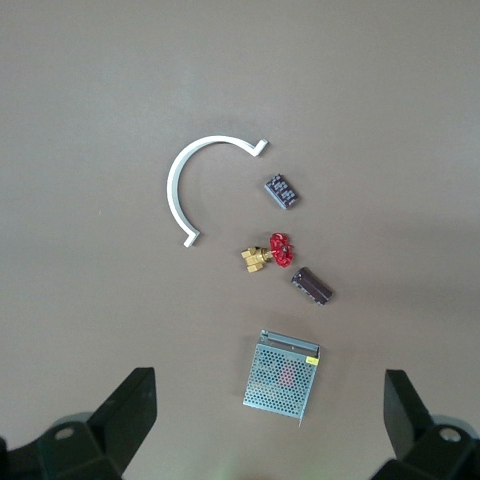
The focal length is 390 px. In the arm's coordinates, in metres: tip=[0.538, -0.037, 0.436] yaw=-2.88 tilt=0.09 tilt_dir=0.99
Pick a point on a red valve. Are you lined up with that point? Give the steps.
Red valve: at (281, 247)
Where the gripper would land: (305, 242)
Gap right in the picture ~ -0.034 m
Gap up in the picture ~ -0.001 m
Picture right, in the arm's axes = (cos(yaw), sin(yaw)) = (cos(-2.88), sin(-2.88)) = (-0.966, -0.259)
Picture up, in the arm's axes = (-sin(yaw), cos(yaw)) = (0.259, -0.966)
Move = gap right * picture right + gap up * picture up = -0.034 * (-0.966, -0.259) + (-0.001) * (0.259, -0.966) = (0.033, 0.010) m
Target = tip + move = (0.538, -0.037) + (0.033, 0.010) = (0.571, -0.027) m
Length of the move = sqrt(0.033**2 + 0.010**2) = 0.034 m
Lined up (within 0.02 m)? 0.034 >= 0.02, so no
